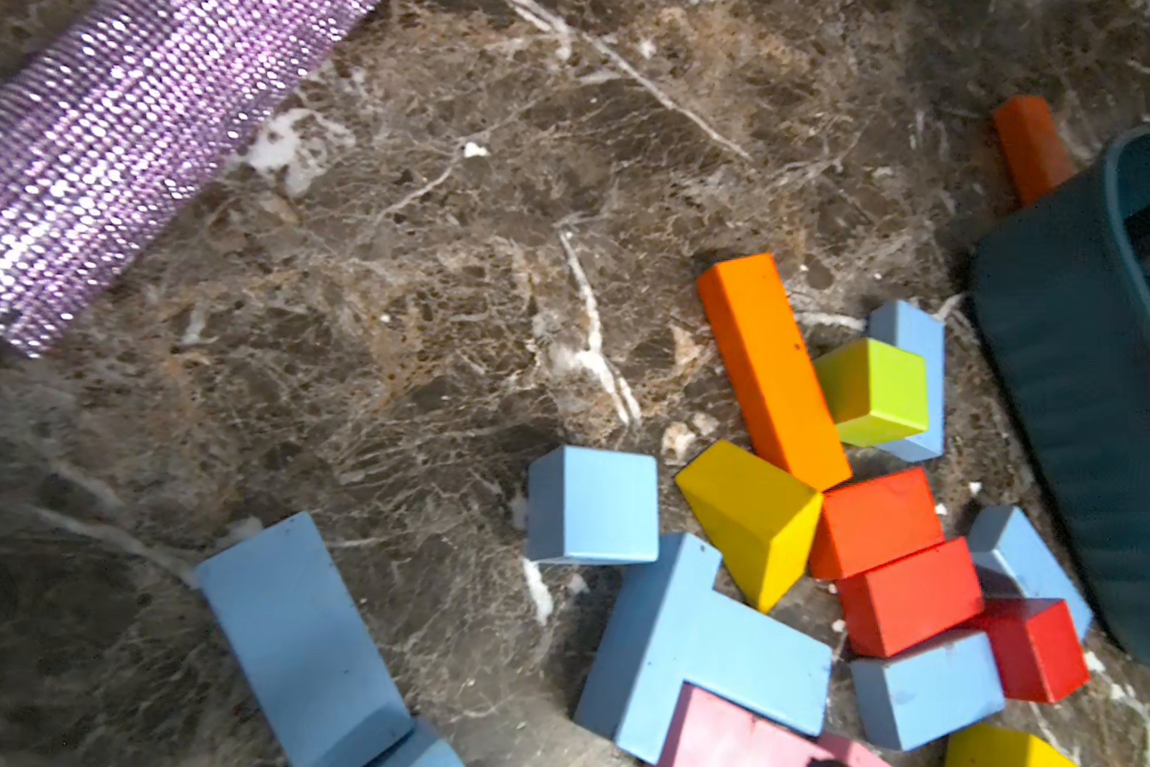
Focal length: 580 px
Poking the blue block seen at x=282, y=605 so it drifts away from the red block seen at x=904, y=601: left or right side, as the camera sees it?

right

Would the red block seen at x=904, y=601 need a longer hook than the blue block seen at x=282, y=605 to pull it in to the camera?

yes

Advising a photographer using on-camera flash on two matching objects: which risks being underexposed, the red block seen at x=904, y=601 or the blue block seen at x=282, y=605?

the red block

Would the blue block seen at x=282, y=605 be left of centre in a horizontally flipped copy of this image?

no

